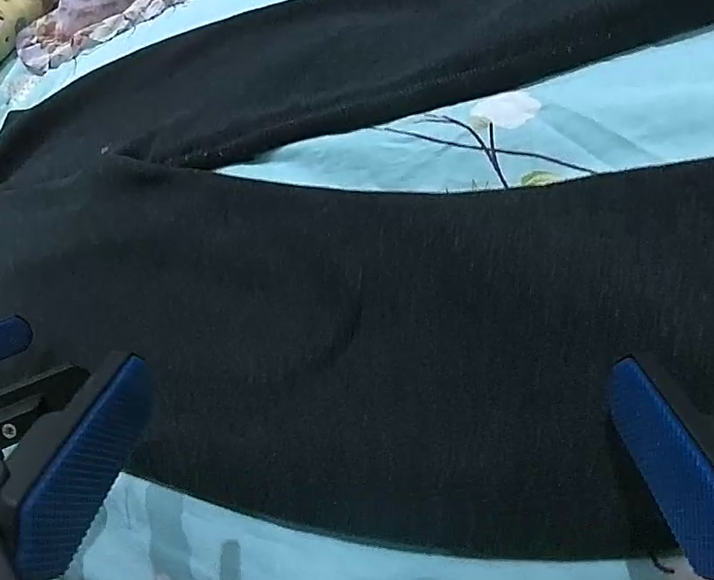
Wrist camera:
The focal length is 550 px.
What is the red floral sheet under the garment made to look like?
The sheet is light blue, not red.
Which is further into the scene, the spot at pixel (283, 465) or the spot at pixel (42, 20)?
The spot at pixel (42, 20)
Is the spot at pixel (65, 470) farther from the camera than the spot at pixel (440, 568)? Yes or no?
No
If you stretched a string from the spot at pixel (65, 470) straight to the pants at (475, 305), how long would it be, in centimetres?
~12.5 cm
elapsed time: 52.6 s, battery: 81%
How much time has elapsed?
The elapsed time is 52.6 s.
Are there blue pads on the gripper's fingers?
Yes, they're blue.
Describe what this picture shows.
A gripper with two fingers is held over a dark garment, which looks like a pair of pants, spread on a patterned cloth.
Determine whether the pants at (475, 305) is located at a distance greater than 40 cm from the camera. Yes or no?
No
